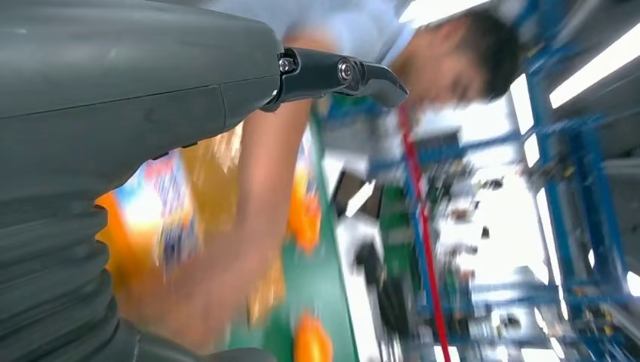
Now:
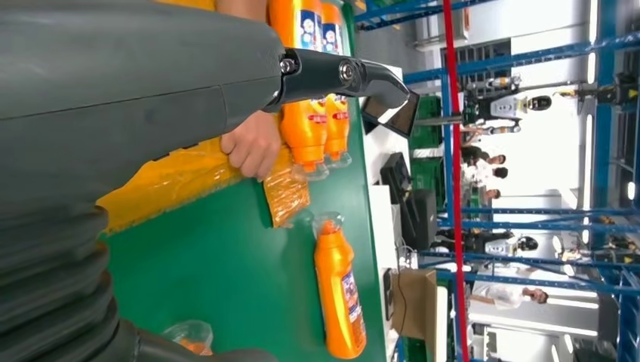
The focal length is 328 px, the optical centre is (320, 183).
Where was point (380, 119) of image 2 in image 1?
[348, 212]
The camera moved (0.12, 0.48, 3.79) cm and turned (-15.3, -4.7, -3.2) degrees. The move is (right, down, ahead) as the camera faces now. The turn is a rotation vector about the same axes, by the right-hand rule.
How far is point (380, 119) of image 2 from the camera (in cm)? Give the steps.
In image 1: (348, 212)
Lens distortion: small
Without the rotation = (348, 212) rotated by (15.3, 4.7, 3.2) degrees = (377, 126)
Disparity in y = 126 - 119 = 7 px, too small to triangulate
Estimated depth ≈ 89.1 cm
